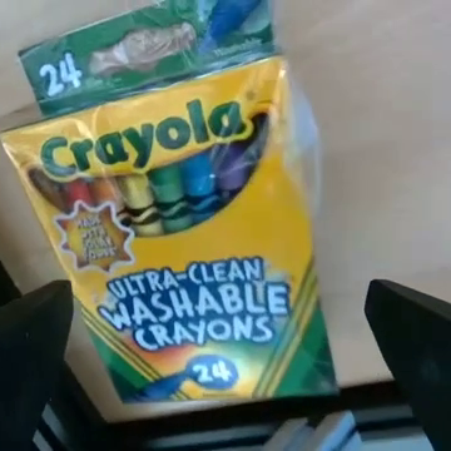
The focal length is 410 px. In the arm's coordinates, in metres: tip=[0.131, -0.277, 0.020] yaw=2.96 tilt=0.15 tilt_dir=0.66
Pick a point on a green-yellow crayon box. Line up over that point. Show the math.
Green-yellow crayon box: at (184, 238)
Going straight down, the gripper lands at: (213, 288)
Error right in the picture: about -0.008 m
Error up in the picture: about 0.015 m
Picture right, in the arm's axes = (cos(yaw), sin(yaw)) = (cos(2.96), sin(2.96)) = (-0.984, 0.181)
Picture up, in the arm's axes = (-sin(yaw), cos(yaw)) = (-0.181, -0.984)
Move = error right * picture right + error up * picture up = -0.008 * (-0.984, 0.181) + 0.015 * (-0.181, -0.984) = (0.005, -0.016) m
Goal = tip + move = (0.131, -0.277) + (0.005, -0.016) = (0.136, -0.293) m
Distance to move = sqrt(0.005^2 + (-0.016)^2) = 0.017 m
Already lined up (within 0.02 m)? 0.017 < 0.02, so yes
